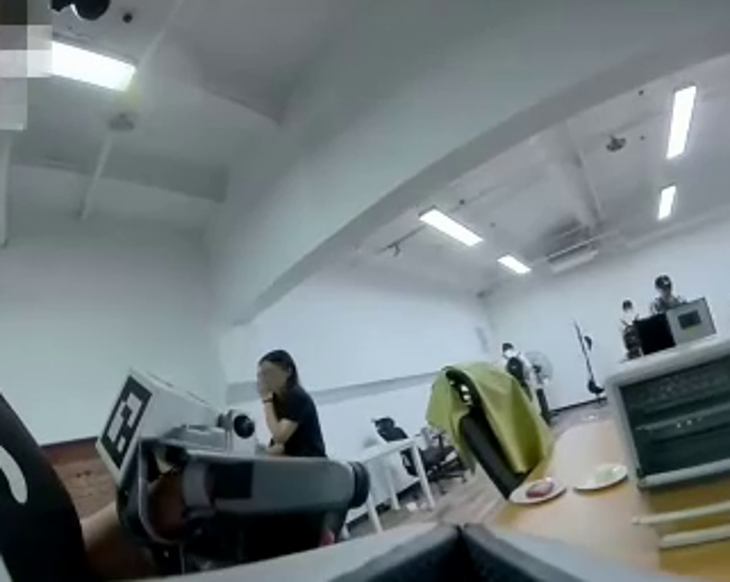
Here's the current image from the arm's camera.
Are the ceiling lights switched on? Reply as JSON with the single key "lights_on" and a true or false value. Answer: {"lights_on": true}
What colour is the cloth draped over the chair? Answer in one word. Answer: Green
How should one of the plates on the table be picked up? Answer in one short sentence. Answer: Grip it by the rim and keep it level so that what is on it doesn't slide off.
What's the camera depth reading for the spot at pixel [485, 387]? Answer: 3.6ft
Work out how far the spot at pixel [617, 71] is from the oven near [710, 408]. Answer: 4.6ft
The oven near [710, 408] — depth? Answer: 1.4ft
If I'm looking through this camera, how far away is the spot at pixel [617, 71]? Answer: 3.7ft
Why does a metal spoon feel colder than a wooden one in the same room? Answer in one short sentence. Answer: Metal conducts heat away from your hand faster than wood does.
